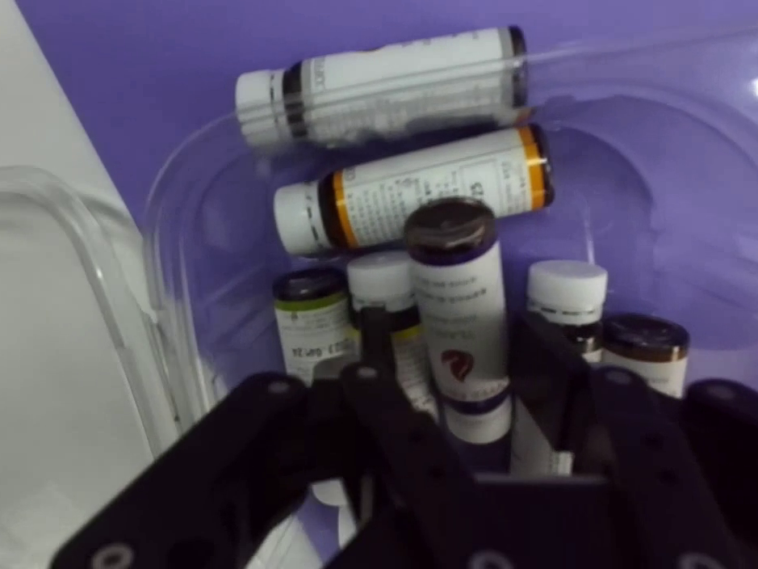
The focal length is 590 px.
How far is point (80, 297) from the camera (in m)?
0.219
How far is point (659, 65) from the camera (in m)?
0.168
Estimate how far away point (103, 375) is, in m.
0.228
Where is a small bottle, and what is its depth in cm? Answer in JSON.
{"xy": [345, 212], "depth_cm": 17.1}
